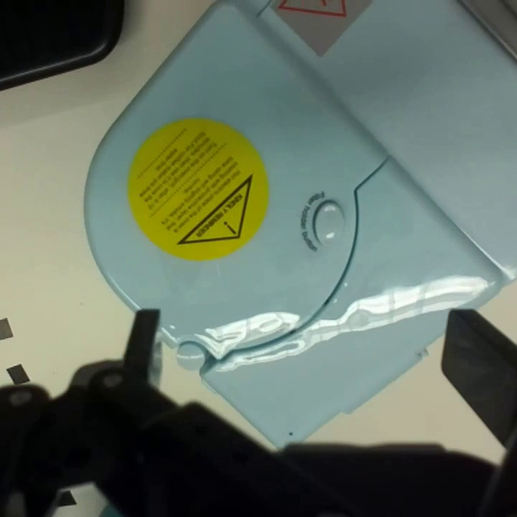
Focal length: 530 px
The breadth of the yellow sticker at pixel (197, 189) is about 6.4 centimeters.
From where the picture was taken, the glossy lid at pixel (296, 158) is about 22.7 centimeters away.
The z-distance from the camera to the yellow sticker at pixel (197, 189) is 23.8 centimeters.
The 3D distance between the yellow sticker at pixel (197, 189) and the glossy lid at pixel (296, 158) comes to 4.5 centimeters.
